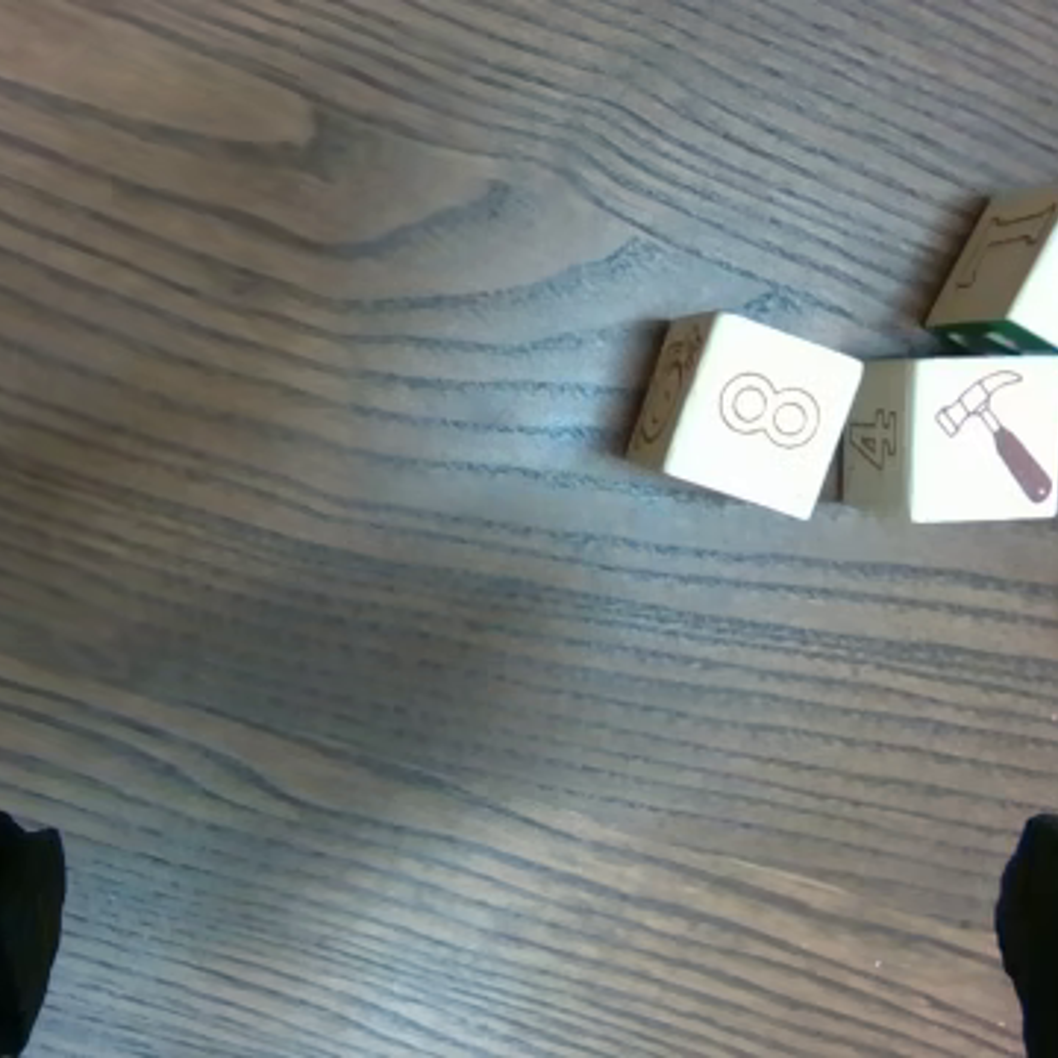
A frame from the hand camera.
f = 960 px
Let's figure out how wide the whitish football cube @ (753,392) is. 3.6 centimeters
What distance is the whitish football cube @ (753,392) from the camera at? 17.1 centimeters
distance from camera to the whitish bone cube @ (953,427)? 17.8 centimeters
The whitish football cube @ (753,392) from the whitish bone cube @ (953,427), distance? 4.0 centimeters
